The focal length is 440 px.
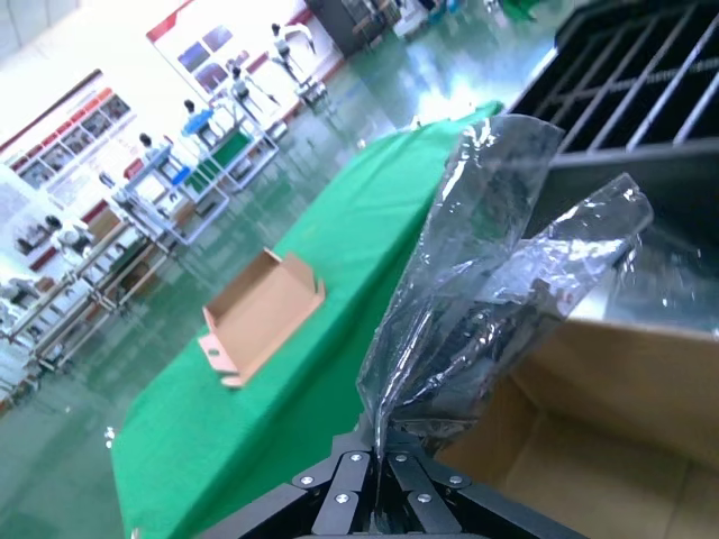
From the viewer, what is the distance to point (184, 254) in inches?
242.85

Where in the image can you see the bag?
(484,292)

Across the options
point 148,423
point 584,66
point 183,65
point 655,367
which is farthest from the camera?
point 183,65

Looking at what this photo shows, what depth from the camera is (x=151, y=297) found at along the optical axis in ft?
18.696

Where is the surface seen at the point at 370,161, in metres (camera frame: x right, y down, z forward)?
(0.041, -0.321, 1.332)

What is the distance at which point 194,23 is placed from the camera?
6991 millimetres

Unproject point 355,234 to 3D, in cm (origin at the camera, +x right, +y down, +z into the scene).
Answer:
(-0.2, -7.8, 103.7)

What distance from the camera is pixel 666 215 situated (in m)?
0.379

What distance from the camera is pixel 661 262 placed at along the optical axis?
388 millimetres

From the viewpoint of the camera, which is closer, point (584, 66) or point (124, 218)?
point (584, 66)

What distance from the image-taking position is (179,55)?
693.2cm

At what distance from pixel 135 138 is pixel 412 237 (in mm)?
7138

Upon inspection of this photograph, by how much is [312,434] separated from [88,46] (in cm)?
773.9

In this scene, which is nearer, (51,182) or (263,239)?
(263,239)

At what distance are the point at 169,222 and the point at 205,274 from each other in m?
1.943

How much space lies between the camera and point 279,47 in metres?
7.201

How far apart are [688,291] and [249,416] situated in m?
0.676

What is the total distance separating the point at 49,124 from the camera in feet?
20.660
